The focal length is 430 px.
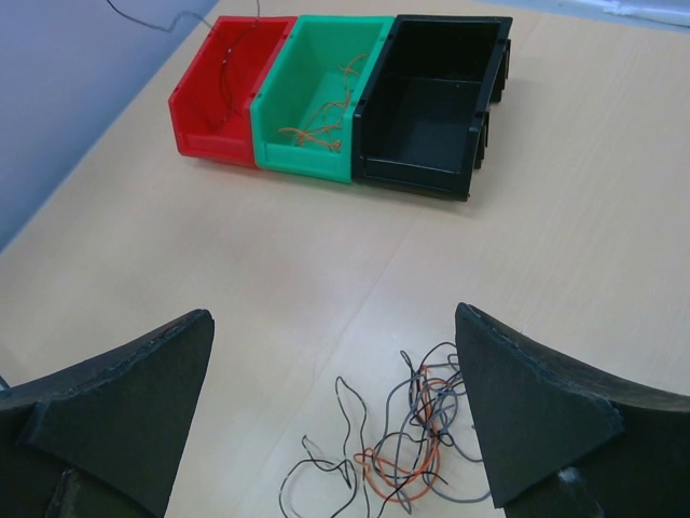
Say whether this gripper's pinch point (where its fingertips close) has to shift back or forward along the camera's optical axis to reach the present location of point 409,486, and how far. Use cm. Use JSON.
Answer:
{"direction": "forward", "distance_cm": 18.6}

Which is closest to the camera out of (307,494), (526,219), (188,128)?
(307,494)

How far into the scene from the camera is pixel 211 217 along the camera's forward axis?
0.504 meters

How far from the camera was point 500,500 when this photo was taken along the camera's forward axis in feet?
0.350

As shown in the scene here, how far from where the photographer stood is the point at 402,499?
0.333 metres

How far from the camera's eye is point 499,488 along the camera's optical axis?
0.349ft

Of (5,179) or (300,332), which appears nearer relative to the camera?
(300,332)

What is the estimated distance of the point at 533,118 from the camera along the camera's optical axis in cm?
44.3

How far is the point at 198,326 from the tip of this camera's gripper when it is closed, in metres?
0.044

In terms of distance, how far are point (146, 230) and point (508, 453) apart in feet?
1.698

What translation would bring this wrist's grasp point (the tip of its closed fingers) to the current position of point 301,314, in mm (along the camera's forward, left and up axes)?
(272, 40, -33)

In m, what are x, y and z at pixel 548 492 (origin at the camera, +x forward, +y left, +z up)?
(0.081, -0.039, -0.044)

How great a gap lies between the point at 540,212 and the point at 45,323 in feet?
1.858

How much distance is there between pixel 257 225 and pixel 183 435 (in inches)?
14.75

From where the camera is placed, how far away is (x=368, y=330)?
0.397 metres

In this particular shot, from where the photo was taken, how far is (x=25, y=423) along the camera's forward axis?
0.207 ft

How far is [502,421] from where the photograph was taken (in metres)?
0.104

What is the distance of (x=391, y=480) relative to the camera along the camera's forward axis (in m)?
0.340

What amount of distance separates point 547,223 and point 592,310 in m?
0.088

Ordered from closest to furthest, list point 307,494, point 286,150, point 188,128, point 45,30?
point 307,494 < point 286,150 < point 188,128 < point 45,30

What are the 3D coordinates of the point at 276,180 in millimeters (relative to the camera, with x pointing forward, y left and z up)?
(500, 83, 95)

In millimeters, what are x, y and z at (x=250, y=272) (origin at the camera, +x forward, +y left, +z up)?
(457, 103, -12)

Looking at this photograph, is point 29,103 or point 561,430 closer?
point 561,430

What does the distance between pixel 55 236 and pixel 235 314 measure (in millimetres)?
312

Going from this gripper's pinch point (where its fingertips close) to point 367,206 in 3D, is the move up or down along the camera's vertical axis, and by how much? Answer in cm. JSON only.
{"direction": "up", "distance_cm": 7.7}
